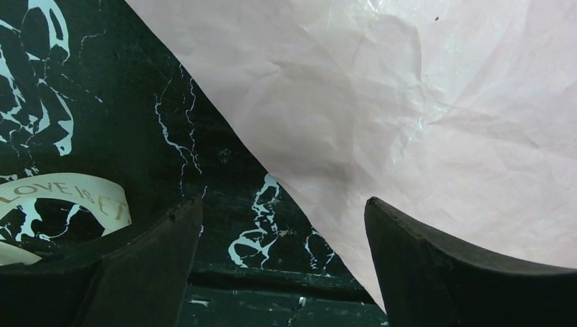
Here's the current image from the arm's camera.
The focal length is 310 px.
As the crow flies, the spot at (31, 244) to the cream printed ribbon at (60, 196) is 5.3 cm.
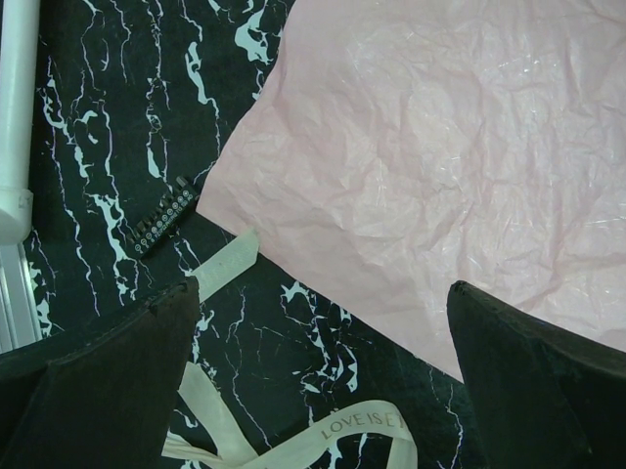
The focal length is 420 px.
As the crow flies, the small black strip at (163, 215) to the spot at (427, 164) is 21.1 cm.
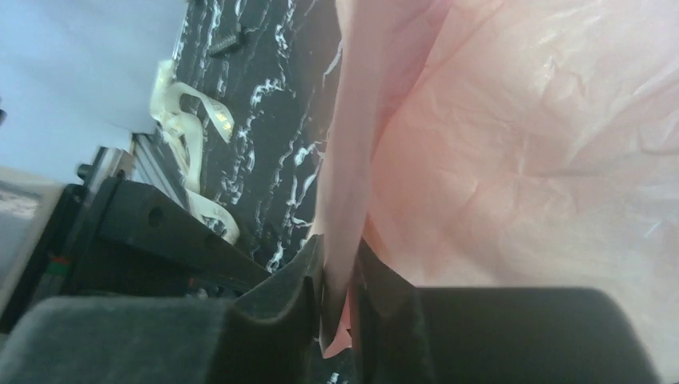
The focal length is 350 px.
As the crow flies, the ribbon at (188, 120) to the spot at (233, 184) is 13.5 cm.
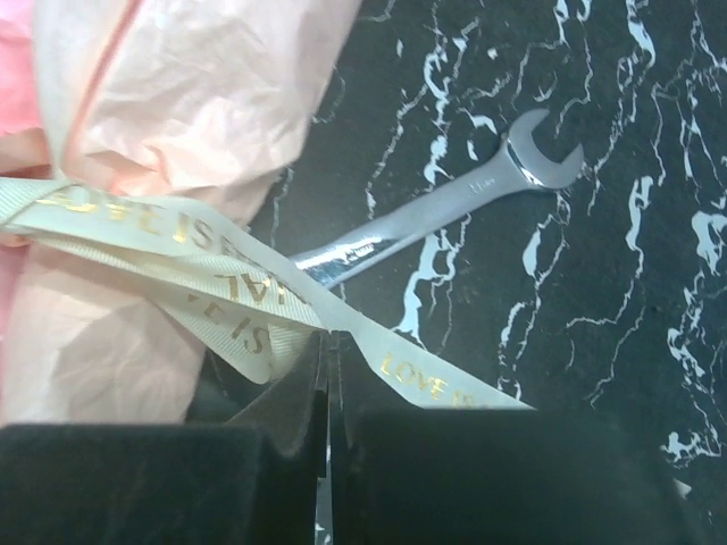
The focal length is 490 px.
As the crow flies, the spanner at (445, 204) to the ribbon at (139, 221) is 15.7 cm.
